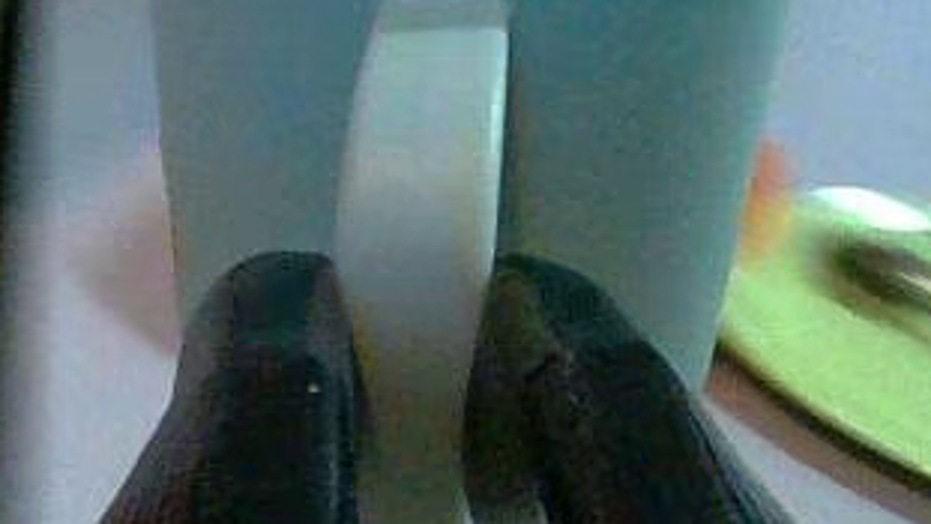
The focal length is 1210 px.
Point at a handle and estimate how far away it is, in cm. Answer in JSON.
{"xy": [414, 238], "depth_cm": 9.1}
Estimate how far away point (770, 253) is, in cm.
46.1
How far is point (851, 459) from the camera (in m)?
0.36
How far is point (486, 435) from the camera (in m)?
0.08
